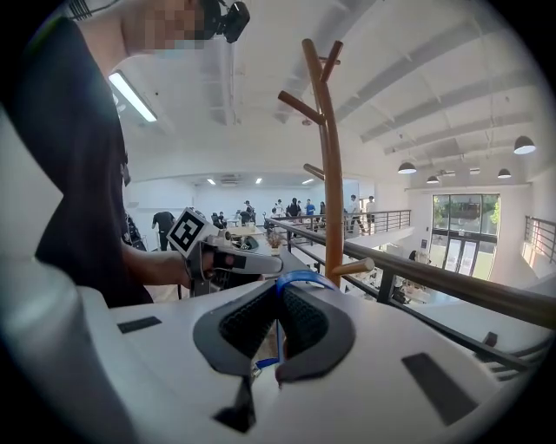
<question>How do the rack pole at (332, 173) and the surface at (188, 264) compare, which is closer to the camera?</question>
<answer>When the rack pole at (332, 173) and the surface at (188, 264) are compared by distance to the camera, the closer is the surface at (188, 264).</answer>
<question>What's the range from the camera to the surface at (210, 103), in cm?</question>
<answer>Measured from the camera, the surface at (210, 103) is 199.8 centimetres away.</answer>
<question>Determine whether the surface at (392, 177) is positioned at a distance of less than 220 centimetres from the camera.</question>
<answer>no</answer>
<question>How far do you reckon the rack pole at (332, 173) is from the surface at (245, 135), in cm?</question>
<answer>The actual distance between the rack pole at (332, 173) and the surface at (245, 135) is close to 350.6 centimetres.</answer>
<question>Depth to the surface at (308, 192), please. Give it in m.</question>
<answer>In this image, the depth of the surface at (308, 192) is roughly 5.054 metres.</answer>
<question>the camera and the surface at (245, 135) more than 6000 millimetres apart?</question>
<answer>no</answer>
